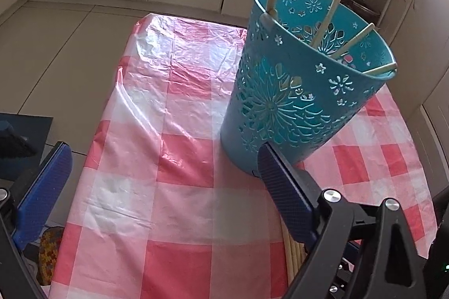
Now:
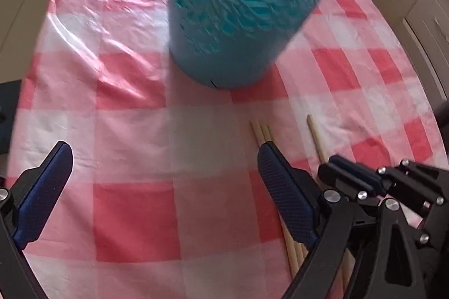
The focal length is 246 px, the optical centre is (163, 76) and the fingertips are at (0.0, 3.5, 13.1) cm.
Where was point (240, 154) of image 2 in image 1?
[265, 229]
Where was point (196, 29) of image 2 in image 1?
[252, 133]
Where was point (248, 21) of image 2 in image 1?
[294, 137]
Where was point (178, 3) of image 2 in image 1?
[242, 112]
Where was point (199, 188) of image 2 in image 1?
[231, 253]
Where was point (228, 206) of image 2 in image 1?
[250, 268]
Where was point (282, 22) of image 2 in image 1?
[318, 138]
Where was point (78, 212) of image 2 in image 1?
[132, 262]
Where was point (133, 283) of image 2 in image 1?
out of view
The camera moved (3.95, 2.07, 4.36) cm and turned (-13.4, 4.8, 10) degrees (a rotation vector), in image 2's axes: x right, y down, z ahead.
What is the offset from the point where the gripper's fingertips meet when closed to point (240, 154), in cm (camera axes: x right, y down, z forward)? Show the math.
In image 1: (265, 229)
Lens distortion: too large to triangulate
Depth ≈ 17.0 cm
Right of the camera ≈ 5.7 cm
Down from the camera ≈ 5.8 cm
Offset = (right, down, depth) − fingertips = (5.7, 5.8, 17.0) − (0.0, 3.5, 13.1) = (5.7, 2.3, 3.9) cm
Between the fingers? no
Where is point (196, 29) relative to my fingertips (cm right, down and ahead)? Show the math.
In image 1: (252, 133)
Lens distortion: too large to triangulate
Depth ≈ 15.7 cm
Right of the camera = (x − centre x) × depth ÷ focal length = (196 − 163) × 15.7 ÷ 246 = 2.1 cm
Down from the camera = (y − centre y) × depth ÷ focal length = (29 − 76) × 15.7 ÷ 246 = -3.0 cm
Offset = (right, down, depth) − fingertips = (2.1, -3.0, 15.7) − (0.0, 3.5, 13.1) = (2.1, -6.5, 2.6) cm
Between the fingers? no
